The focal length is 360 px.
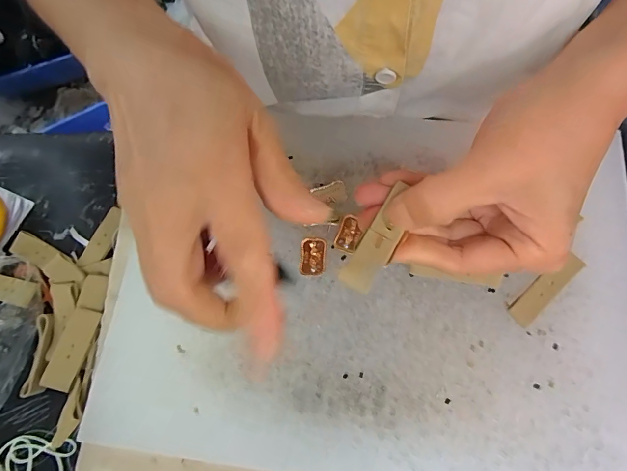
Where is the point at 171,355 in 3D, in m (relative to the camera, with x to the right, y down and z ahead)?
(-0.096, 0.082, 0.256)

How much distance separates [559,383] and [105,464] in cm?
30.8

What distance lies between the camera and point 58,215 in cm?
35.6

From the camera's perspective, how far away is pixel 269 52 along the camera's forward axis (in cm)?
21.6

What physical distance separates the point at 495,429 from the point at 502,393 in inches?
0.86

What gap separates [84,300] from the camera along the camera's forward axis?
303mm

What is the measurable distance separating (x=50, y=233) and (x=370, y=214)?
31.9 centimetres

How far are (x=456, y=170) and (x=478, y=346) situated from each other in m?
0.137

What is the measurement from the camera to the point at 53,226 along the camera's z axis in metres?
0.353

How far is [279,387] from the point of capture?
0.240 meters

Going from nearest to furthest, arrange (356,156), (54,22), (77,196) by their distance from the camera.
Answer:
1. (54,22)
2. (356,156)
3. (77,196)

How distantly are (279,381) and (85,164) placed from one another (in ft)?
0.933

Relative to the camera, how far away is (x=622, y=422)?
20.2 centimetres

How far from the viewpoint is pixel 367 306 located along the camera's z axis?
0.248 m

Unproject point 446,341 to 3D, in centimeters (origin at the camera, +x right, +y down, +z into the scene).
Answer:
(8.7, 7.0, 23.1)

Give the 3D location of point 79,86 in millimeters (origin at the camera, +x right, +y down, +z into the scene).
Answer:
(-919, -588, 1509)

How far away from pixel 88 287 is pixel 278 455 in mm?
201

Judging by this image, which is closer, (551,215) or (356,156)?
(551,215)

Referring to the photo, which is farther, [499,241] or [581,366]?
[581,366]

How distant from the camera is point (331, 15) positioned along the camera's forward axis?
0.193 metres

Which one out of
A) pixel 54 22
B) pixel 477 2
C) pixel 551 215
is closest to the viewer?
pixel 551 215

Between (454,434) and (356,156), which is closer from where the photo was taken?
(454,434)

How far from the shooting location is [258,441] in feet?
0.757
